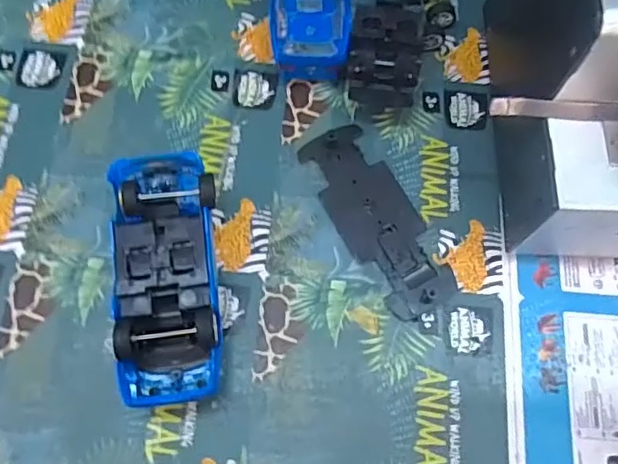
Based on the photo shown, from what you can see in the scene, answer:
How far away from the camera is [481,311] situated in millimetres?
346

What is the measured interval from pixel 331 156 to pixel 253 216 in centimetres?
6.2

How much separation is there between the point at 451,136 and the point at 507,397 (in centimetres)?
16.2

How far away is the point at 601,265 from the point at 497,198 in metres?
0.074

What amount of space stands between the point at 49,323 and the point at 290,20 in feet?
0.802

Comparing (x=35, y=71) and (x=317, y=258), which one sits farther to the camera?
(x=35, y=71)

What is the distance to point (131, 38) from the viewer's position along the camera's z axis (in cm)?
40.1

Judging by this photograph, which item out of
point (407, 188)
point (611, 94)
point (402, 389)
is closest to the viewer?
point (611, 94)

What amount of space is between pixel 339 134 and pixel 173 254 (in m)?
0.131

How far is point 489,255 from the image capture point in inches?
14.09

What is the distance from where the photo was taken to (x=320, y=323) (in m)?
0.342

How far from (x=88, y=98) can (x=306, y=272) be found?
18.1 cm

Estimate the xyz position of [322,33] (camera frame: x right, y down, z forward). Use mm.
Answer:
(9, -136, 404)

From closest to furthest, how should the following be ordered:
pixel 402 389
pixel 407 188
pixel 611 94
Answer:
pixel 611 94, pixel 402 389, pixel 407 188

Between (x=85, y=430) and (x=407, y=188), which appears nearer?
(x=85, y=430)

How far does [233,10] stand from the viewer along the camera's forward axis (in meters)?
0.409

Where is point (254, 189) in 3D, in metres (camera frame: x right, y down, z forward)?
(-0.033, -0.026, 0.368)

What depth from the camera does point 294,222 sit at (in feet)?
1.187

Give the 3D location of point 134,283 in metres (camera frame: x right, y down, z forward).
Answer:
(-0.088, 0.026, 0.310)

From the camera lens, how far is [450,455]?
12.64 inches

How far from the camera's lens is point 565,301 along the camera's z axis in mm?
349

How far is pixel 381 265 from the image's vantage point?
0.350m

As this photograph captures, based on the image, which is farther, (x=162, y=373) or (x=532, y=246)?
(x=532, y=246)
